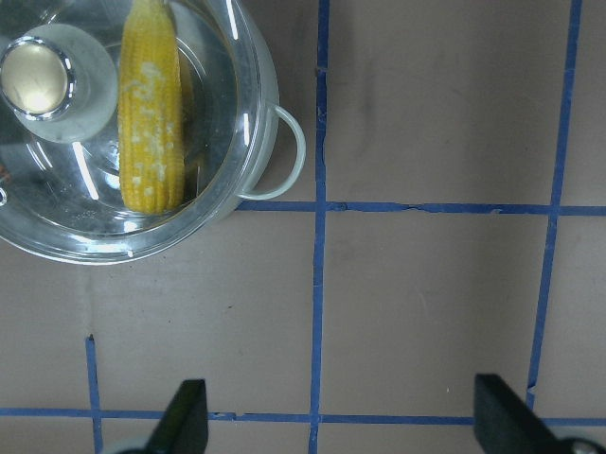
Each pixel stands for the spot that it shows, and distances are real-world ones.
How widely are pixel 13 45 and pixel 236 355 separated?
1.142ft

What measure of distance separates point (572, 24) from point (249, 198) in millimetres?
352

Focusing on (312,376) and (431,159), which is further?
(312,376)

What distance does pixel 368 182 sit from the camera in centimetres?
44.3

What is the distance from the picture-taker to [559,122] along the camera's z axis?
431 mm

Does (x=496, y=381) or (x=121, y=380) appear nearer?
(x=496, y=381)

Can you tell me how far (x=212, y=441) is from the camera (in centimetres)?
49.7

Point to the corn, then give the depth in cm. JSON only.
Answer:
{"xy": [152, 132], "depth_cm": 34.4}

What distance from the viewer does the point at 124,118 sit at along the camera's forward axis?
342mm

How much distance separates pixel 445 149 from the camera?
1.432 ft

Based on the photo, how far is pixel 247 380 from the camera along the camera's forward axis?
1.583 ft

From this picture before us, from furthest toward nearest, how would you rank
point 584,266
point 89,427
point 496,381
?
point 89,427 → point 584,266 → point 496,381

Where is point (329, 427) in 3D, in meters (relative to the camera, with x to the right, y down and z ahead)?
(0.027, 0.224, 0.492)

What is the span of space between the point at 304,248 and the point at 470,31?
0.26 metres

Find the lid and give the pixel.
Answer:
[222, 85]

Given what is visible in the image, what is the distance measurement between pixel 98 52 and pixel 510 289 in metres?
0.43

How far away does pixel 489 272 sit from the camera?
45.9 centimetres

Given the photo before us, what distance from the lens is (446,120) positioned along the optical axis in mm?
431

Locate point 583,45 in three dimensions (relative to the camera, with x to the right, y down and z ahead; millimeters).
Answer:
(266, -173, 417)
